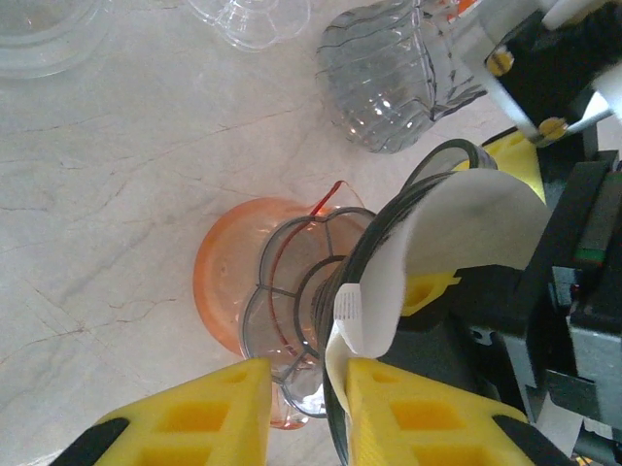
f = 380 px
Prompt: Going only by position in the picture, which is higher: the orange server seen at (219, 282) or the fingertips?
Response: the orange server seen at (219, 282)

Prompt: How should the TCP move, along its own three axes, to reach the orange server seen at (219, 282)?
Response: left: 5.5 cm, then down: 6.0 cm, then forward: 13.5 cm

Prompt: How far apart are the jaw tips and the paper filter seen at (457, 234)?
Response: 6.2 cm

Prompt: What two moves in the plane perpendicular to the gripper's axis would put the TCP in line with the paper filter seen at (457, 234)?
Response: right: 4.6 cm, then up: 2.1 cm

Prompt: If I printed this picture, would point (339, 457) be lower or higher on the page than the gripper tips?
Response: lower

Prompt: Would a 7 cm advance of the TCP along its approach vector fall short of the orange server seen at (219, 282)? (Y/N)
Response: Y

